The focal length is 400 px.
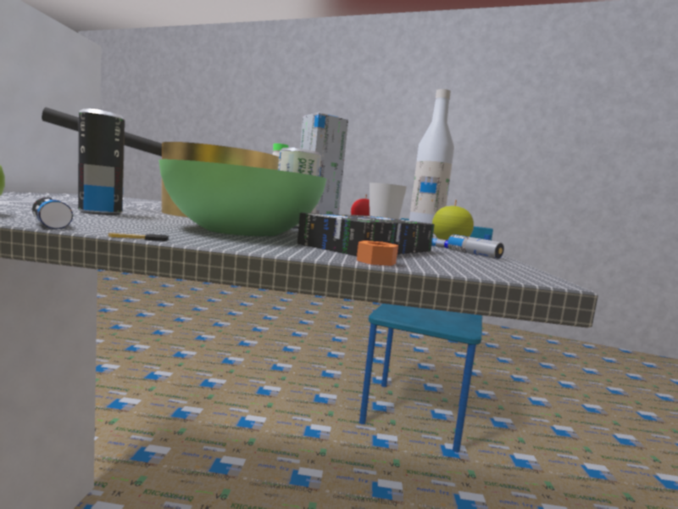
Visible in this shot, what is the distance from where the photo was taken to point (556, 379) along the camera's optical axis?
2.331 m

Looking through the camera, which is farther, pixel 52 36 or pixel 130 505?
pixel 130 505

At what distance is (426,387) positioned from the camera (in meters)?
2.062

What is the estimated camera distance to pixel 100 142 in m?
0.516

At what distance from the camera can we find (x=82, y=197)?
1.721ft

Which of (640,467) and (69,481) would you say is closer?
(69,481)

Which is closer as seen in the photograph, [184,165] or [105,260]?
[105,260]

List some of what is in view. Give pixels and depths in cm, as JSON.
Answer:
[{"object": "key", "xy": [145, 237], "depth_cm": 35.5}, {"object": "nut", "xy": [377, 253], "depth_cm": 34.6}, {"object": "cup", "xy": [386, 199], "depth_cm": 74.4}, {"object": "can", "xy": [101, 162], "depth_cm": 52.0}]

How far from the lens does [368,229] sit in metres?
0.383

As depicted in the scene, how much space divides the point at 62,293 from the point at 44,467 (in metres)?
0.427

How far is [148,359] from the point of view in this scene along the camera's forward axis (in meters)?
2.058

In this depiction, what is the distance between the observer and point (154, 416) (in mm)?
1564

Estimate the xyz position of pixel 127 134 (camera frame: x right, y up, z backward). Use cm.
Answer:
(-34.1, 19.4, -64.6)

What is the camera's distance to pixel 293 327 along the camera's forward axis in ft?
9.127

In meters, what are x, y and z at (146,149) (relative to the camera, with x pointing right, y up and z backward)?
(-0.318, 0.172, -0.659)

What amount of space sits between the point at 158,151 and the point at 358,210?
41.6 centimetres

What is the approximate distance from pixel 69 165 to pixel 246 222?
2.511 feet

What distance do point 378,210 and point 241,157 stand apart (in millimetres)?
270
